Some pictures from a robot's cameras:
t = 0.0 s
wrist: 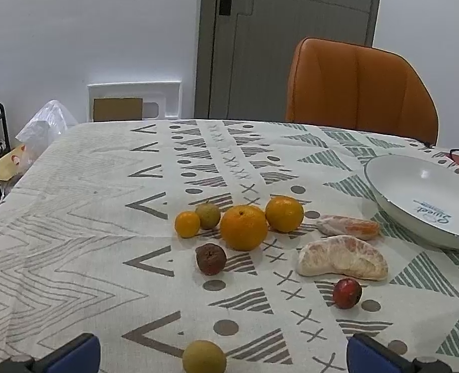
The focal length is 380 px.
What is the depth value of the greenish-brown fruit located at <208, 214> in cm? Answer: 35.7
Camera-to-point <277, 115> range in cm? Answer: 191.2
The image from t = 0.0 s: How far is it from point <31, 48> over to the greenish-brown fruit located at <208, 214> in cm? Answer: 170.2
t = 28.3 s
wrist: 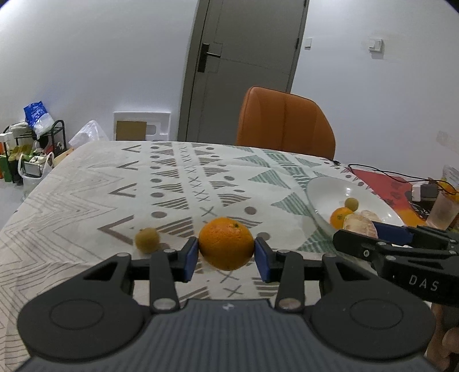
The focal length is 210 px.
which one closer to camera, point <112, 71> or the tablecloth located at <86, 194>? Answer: tablecloth located at <86, 194>
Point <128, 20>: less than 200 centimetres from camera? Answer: Yes
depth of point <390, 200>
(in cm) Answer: 46.7
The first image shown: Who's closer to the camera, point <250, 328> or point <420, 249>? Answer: point <250, 328>
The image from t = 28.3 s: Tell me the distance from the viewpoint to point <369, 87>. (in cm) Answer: 87.6
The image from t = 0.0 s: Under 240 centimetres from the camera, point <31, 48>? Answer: Yes
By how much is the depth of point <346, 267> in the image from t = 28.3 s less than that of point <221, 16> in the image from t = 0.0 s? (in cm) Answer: 157.3
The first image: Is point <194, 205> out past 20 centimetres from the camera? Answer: Yes
